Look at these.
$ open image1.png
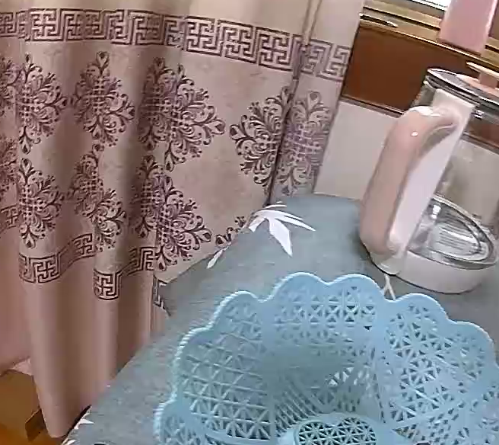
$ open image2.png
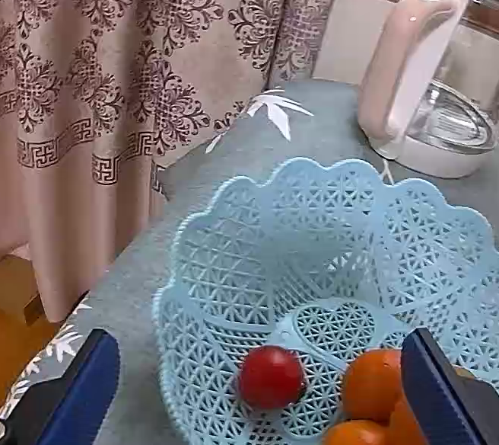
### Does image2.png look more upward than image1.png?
no

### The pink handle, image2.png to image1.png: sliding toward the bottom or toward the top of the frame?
toward the bottom

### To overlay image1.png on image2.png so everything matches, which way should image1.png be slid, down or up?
up

